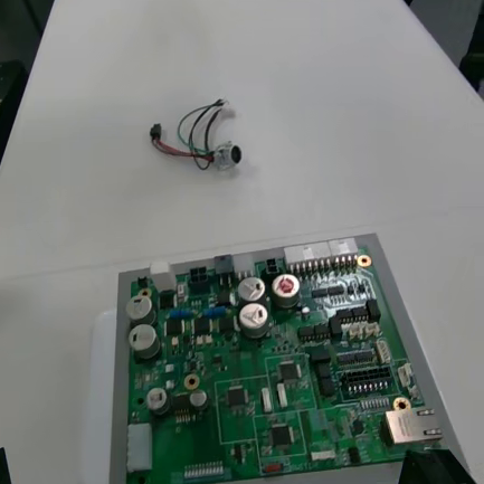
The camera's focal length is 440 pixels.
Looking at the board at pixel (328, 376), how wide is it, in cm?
17.0 cm.
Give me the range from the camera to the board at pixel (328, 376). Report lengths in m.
0.256 m.
